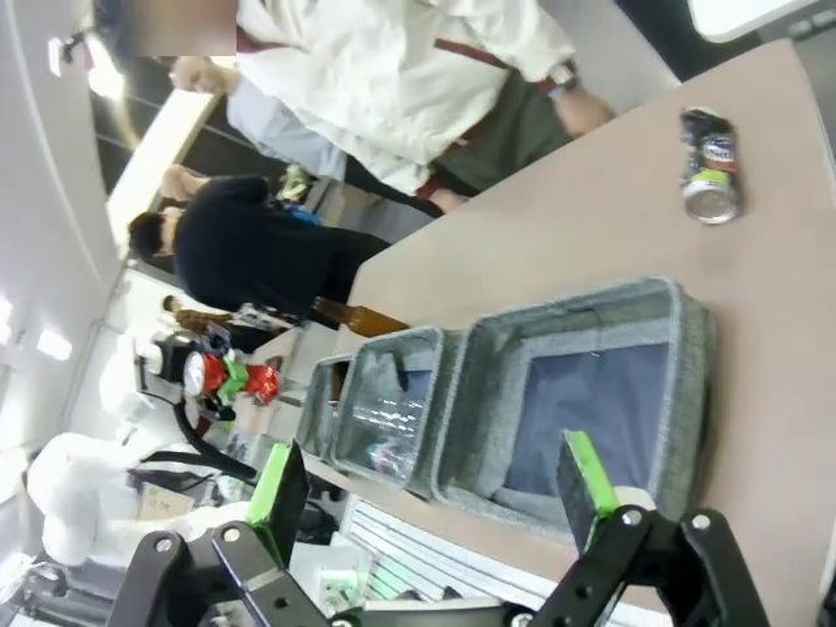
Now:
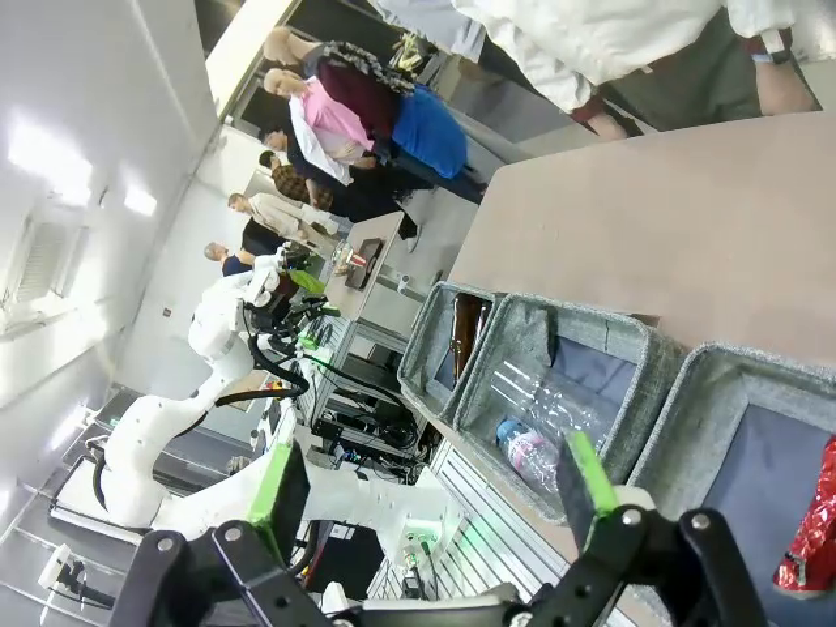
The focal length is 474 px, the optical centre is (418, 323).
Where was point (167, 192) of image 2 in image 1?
[80, 337]
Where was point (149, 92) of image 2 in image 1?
[58, 234]
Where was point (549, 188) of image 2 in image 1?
[395, 268]
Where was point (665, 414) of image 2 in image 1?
[458, 376]
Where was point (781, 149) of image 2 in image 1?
[543, 181]
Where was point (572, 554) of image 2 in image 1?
[438, 527]
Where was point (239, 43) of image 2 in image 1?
[137, 186]
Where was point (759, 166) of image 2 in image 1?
[528, 199]
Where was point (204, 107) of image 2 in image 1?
[107, 249]
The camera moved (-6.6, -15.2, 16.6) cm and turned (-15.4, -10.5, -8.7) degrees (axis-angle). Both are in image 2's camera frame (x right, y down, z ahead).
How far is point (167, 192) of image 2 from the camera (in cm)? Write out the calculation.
In image 1: (80, 337)
Lens distortion: too large to triangulate
Estimated depth ~ 453.4 cm
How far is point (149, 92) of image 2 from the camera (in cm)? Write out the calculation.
In image 1: (58, 234)
Lens distortion: too large to triangulate
Estimated depth ~ 303.2 cm
